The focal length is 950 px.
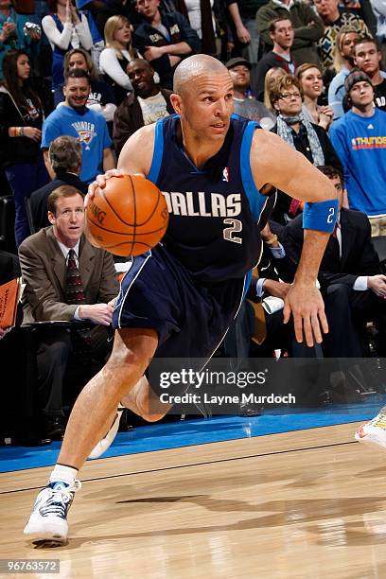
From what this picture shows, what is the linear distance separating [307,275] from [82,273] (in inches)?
123

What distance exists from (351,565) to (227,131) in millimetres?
2048

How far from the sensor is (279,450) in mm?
5926

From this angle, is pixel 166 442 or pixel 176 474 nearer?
pixel 176 474

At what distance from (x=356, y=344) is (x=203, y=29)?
5238 millimetres

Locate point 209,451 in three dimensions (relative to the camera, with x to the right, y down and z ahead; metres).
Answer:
(0.11, 1.05, 6.12)

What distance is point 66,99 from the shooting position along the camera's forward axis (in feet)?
29.7

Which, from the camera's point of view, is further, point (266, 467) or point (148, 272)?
point (266, 467)

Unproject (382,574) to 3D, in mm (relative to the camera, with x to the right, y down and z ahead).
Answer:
(607, 912, 3023)

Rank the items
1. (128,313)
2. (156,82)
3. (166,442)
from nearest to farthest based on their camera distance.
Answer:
(128,313) < (166,442) < (156,82)

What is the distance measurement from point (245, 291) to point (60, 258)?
8.92 ft

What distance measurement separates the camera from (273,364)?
802 cm

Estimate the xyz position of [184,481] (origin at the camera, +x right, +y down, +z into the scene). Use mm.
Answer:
(-44, 1056, 5211)

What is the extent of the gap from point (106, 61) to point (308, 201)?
611 cm

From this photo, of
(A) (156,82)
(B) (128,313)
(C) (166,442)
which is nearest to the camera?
(B) (128,313)

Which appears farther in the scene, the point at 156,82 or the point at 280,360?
the point at 156,82

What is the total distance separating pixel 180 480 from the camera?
5.25 metres

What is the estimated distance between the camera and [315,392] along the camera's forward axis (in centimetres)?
792

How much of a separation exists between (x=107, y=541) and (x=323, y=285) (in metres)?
4.44

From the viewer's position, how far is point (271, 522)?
3.97m

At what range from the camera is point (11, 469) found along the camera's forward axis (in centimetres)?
593

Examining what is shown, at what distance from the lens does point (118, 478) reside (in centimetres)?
541

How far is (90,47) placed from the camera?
34.2 ft
